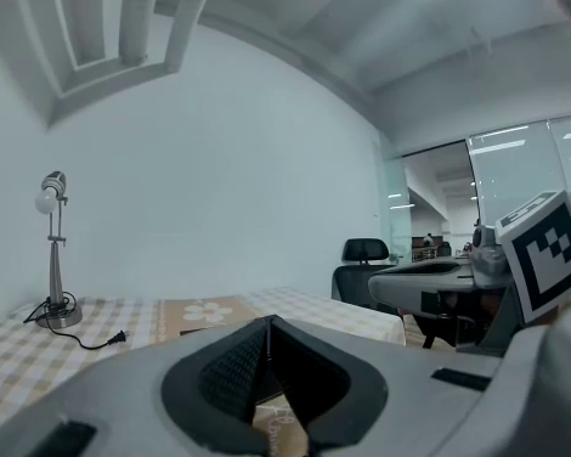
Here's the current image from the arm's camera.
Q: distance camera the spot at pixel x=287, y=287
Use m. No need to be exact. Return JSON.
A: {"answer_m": 0.99}
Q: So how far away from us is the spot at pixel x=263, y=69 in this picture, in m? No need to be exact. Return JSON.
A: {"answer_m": 1.02}
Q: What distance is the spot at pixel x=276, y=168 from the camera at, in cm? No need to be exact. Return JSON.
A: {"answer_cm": 102}
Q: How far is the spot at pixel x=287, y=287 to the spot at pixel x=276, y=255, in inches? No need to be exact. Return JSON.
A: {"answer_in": 7}
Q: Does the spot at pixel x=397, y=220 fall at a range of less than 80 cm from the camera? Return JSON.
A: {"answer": false}
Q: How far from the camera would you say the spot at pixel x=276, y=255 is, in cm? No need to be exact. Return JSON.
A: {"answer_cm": 98}
